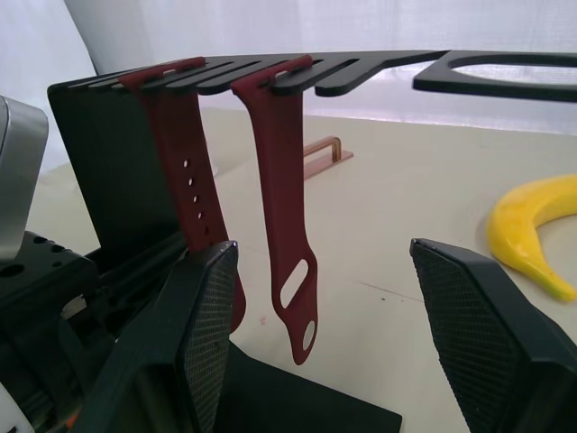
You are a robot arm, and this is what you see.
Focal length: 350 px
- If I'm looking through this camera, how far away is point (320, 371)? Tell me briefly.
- Looking through the camera, point (320, 371) is about 20.6 cm away.
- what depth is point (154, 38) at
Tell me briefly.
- Point (154, 38) sits 88.7 cm from the camera.
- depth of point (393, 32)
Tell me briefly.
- Point (393, 32) sits 60.8 cm from the camera.
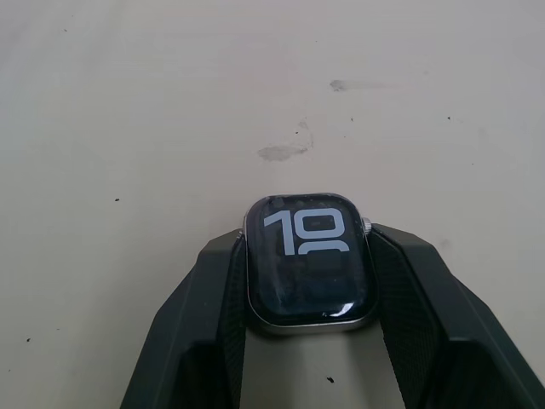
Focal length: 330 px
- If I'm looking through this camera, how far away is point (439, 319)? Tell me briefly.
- Looking through the camera, point (439, 319) is about 6.0 cm away.
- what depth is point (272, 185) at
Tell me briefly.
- Point (272, 185) sits 12.2 cm from the camera.
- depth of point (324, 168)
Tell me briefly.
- Point (324, 168) sits 12.5 cm from the camera.
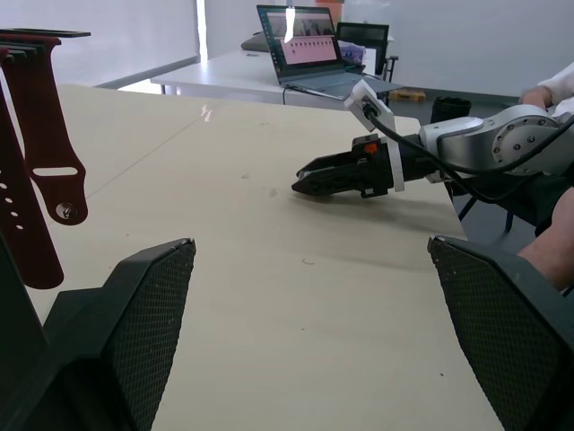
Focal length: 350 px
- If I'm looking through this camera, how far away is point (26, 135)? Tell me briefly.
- Looking through the camera, point (26, 135) is about 17.2 cm away.
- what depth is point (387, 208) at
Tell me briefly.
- Point (387, 208) sits 38.9 cm from the camera.
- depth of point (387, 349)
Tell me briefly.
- Point (387, 349) sits 22.7 cm from the camera.
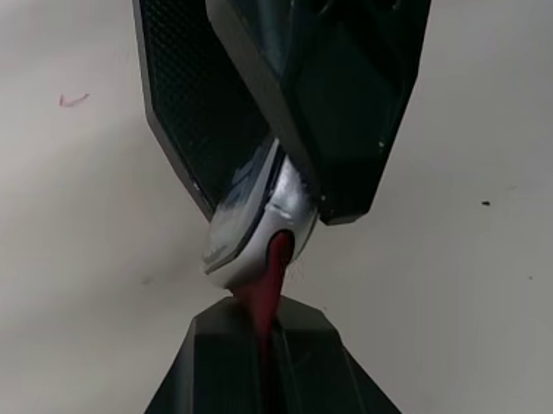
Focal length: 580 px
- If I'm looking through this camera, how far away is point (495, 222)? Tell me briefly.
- Looking through the camera, point (495, 222) is about 14.6 cm away.
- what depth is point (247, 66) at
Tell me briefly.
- Point (247, 66) sits 7.4 cm from the camera.
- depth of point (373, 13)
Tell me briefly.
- Point (373, 13) sits 7.5 cm from the camera.
